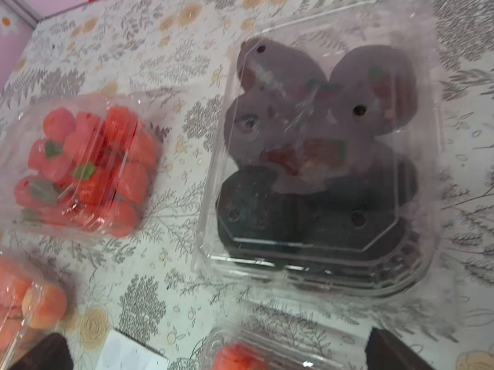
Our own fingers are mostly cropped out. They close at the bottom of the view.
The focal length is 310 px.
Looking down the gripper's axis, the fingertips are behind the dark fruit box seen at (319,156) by 0.12 m.
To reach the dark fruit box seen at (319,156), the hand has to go right.
